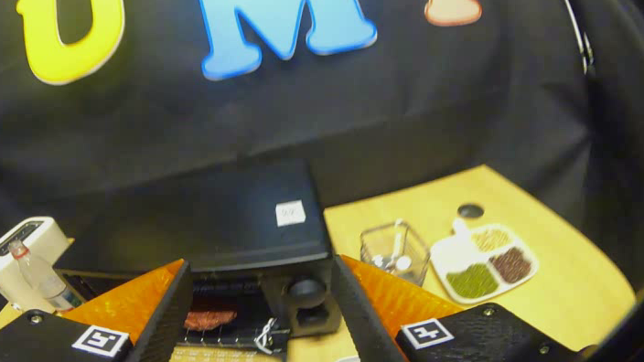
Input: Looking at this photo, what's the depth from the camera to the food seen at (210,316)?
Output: Around 32.1 centimeters.
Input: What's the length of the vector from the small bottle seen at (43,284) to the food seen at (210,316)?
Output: About 26.4 centimeters apart.
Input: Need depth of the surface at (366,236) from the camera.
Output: The surface at (366,236) sits about 47.7 centimeters away.
